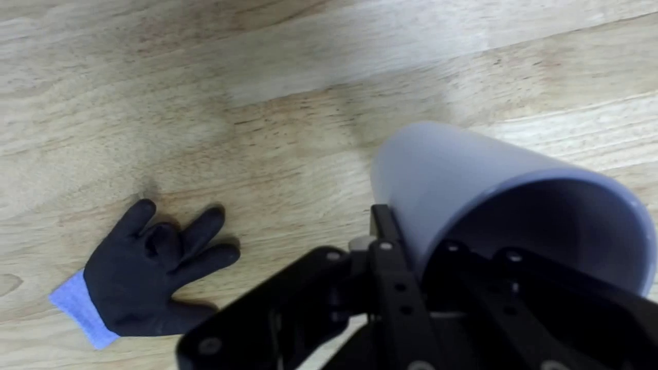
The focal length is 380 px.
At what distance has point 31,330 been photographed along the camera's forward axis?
14.77 inches

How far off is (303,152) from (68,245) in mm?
236

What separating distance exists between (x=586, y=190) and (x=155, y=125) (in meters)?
0.293

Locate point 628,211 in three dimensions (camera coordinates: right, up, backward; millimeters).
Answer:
(93, -8, -118)

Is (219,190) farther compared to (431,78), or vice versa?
(219,190)

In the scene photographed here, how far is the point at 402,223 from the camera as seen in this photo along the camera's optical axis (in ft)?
0.483

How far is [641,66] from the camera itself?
0.260 m

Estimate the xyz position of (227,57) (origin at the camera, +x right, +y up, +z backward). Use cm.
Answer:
(-7.8, 9.8, -28.5)

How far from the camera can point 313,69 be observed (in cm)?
28.1

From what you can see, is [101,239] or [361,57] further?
[101,239]

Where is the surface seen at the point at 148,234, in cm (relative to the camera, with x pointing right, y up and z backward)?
(-15.1, -3.9, -31.3)

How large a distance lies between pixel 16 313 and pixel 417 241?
0.429m

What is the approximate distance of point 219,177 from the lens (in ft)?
1.023

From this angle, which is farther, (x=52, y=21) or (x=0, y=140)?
(x=0, y=140)

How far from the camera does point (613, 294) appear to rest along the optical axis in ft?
0.333

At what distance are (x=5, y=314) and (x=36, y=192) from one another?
14.1cm

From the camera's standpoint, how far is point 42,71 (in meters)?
0.302

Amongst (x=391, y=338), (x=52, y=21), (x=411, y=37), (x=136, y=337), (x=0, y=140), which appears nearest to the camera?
(x=391, y=338)

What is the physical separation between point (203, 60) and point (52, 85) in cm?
13.0

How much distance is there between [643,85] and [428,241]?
249 millimetres

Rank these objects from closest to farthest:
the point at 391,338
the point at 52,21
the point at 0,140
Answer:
the point at 391,338, the point at 52,21, the point at 0,140

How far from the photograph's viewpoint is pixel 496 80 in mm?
271

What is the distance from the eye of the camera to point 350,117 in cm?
28.8
